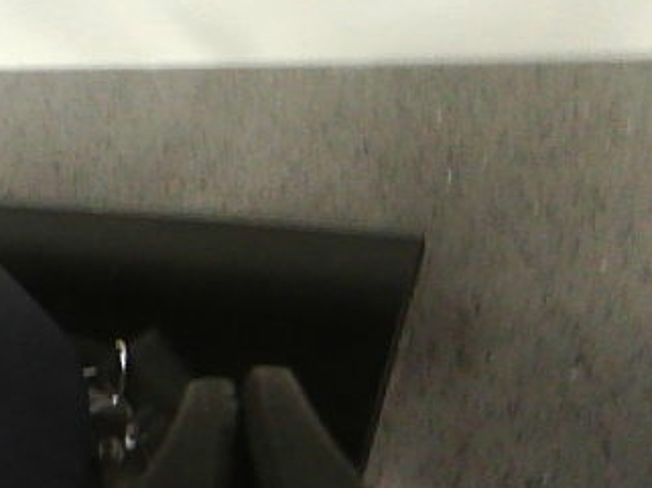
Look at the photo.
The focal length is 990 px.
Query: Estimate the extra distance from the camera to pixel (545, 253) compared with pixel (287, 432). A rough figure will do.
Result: 0.32m
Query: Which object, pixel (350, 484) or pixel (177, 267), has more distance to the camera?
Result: Pixel (177, 267)
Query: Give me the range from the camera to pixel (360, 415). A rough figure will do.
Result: 0.40m
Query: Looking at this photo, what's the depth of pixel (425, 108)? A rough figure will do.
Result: 0.48m
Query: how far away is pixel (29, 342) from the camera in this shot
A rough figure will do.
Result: 0.34m
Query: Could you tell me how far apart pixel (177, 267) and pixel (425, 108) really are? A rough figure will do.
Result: 0.14m
